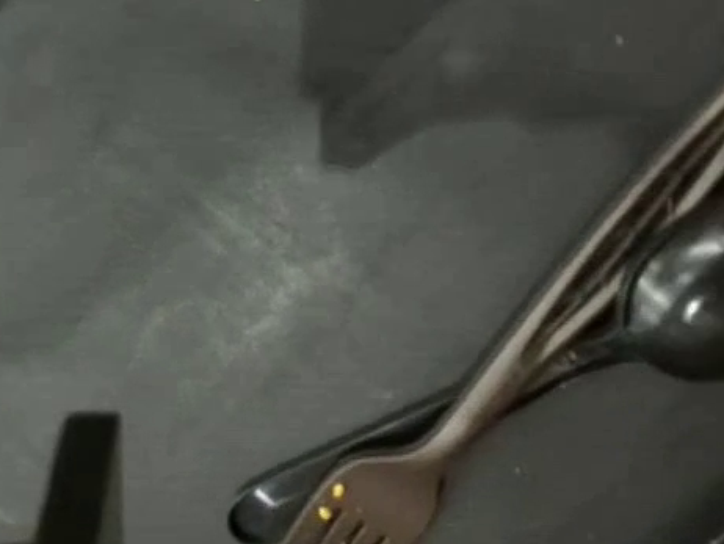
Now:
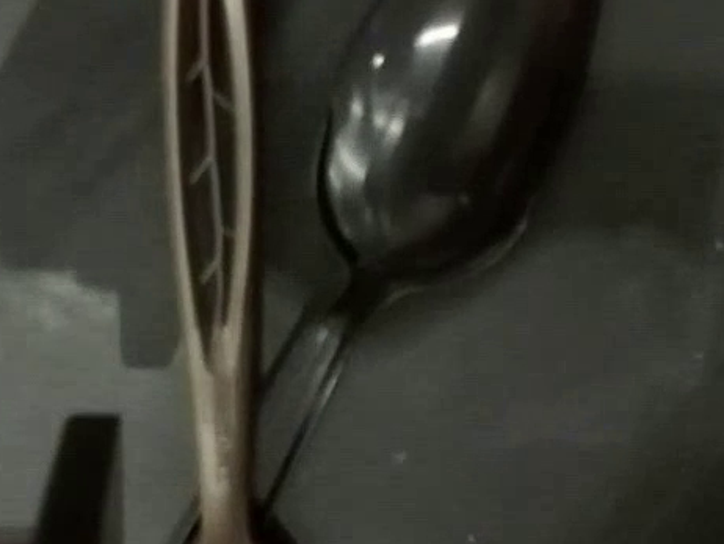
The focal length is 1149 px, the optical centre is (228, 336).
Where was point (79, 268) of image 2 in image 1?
[239, 211]
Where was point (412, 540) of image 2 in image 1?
[469, 467]
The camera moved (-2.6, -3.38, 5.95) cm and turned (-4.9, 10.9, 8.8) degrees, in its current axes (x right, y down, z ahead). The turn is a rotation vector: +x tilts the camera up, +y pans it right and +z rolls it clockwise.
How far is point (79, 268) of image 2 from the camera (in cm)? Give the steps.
In image 1: (239, 211)
Lens distortion: small
Without the rotation = (239, 211) rotated by (4.9, -10.9, -8.8) degrees = (-10, 124)
Disparity in y = 124 − 268 = -144 px
Pixels from centre = 124 − 336 = -212 px
Depth = (focal length × move down − pixels from centre × move ahead) ÷ disparity = (1149 × (-3.38) − (-212) × 5.95) ÷ (-144) = (-3883.62 − (-1261.4)) ÷ (-144) = -2622.22 ÷ (-144) = 18.2 cm
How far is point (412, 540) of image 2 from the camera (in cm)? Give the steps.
In image 1: (469, 467)
Lens distortion: small
Without the rotation = (469, 467) rotated by (4.9, -10.9, -8.8) degrees = (256, 346)
Disparity in y = 346 − 540 = -194 px
Pixels from centre = 346 − 336 = 10 px
Depth = (focal length × move down − pixels from centre × move ahead) ÷ disparity = (1149 × (-3.38) − 10 × 5.95) ÷ (-194) = (-3883.62 − 59.5) ÷ (-194) = -3943.12 ÷ (-194) = 20.3 cm
